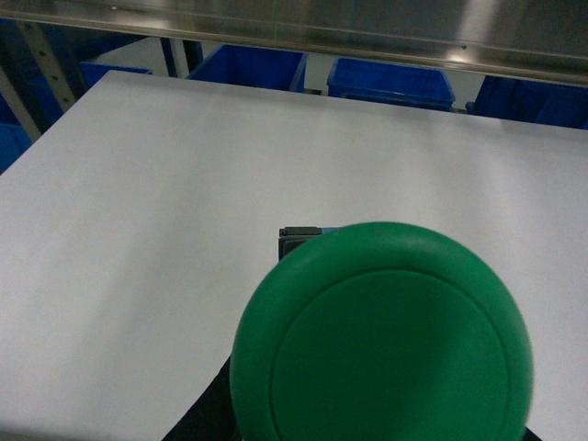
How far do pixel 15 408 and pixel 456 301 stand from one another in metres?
0.336

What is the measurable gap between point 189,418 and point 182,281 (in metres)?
0.294

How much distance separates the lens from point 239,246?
0.378 meters

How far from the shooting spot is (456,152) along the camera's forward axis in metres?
0.506

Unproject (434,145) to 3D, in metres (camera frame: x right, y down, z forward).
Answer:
(0.185, -0.117, 0.514)

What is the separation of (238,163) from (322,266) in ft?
1.371

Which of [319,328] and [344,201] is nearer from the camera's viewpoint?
[319,328]

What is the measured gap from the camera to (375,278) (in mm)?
65

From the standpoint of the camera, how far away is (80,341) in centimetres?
30.5

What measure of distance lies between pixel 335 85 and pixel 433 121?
76.7 centimetres

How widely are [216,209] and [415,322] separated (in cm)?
36.8

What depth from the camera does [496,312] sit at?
0.066 meters

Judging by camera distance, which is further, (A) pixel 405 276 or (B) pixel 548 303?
(B) pixel 548 303

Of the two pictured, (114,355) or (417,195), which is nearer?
(114,355)

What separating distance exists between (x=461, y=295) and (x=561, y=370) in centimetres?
32.9

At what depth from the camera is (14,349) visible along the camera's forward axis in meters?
0.297

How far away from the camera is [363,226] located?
0.072 m

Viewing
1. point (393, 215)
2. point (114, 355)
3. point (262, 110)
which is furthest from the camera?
point (262, 110)

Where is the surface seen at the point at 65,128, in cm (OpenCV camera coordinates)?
(-32.6, -14.0, 50.2)

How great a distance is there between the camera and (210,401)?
0.241 feet

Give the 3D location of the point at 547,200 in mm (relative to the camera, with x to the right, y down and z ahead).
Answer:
(302, -36, 452)

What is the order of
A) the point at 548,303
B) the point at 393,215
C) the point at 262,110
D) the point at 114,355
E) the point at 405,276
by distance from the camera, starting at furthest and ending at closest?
the point at 262,110
the point at 393,215
the point at 548,303
the point at 114,355
the point at 405,276

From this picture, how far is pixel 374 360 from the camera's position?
0.217 feet
